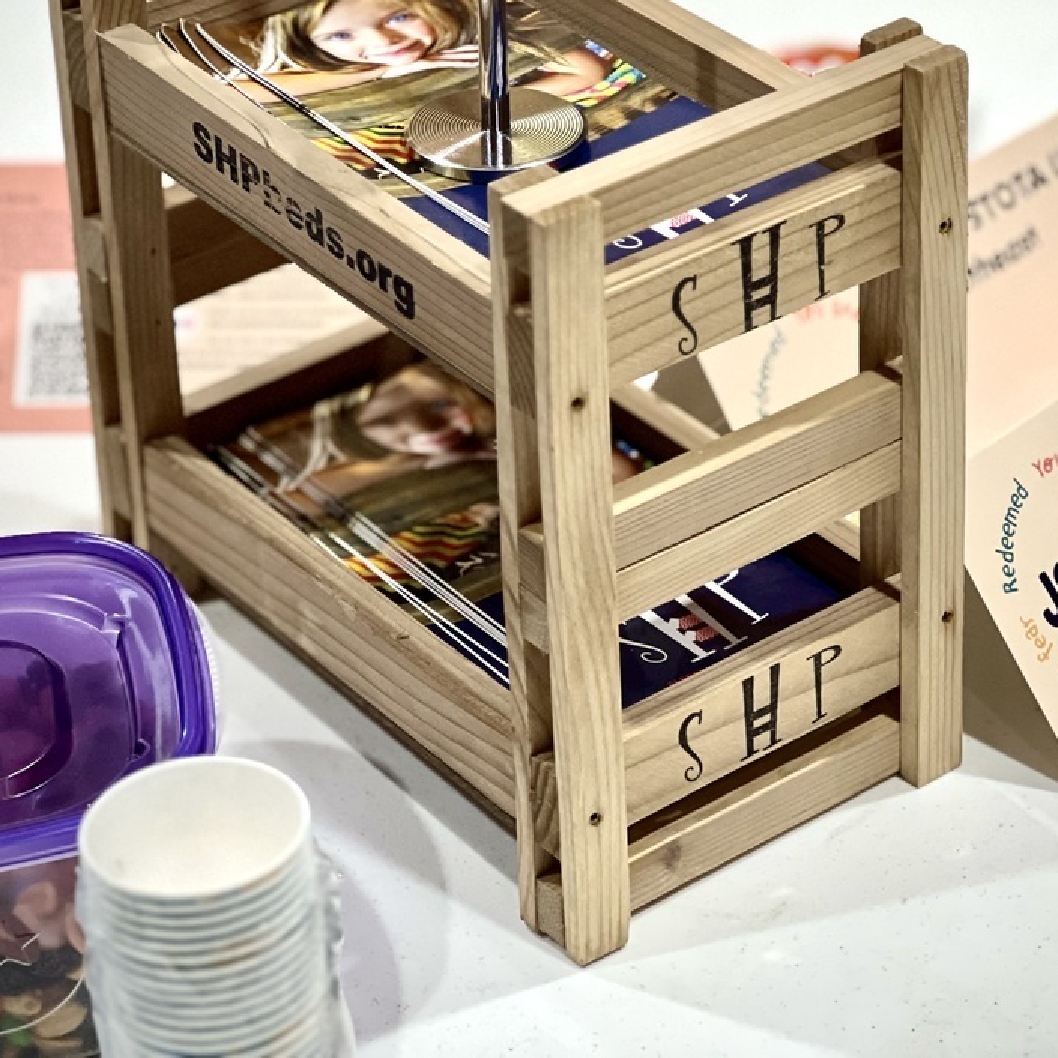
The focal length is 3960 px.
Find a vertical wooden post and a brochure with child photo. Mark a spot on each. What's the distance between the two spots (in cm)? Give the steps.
Vertical wooden post: pixel (579, 556), depth ≈ 124.8 cm
Brochure with child photo: pixel (445, 523), depth ≈ 145.1 cm
Difference across the image ≈ 5.5 cm
Depth difference = 145.1 − 124.8 = 20.3 cm
Distance = √(difference across the image² + depth difference²) = √(5.5² + 20.3²) = 21.0 cm
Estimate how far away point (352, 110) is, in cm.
136.6
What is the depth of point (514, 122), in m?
1.35
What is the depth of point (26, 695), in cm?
129.8
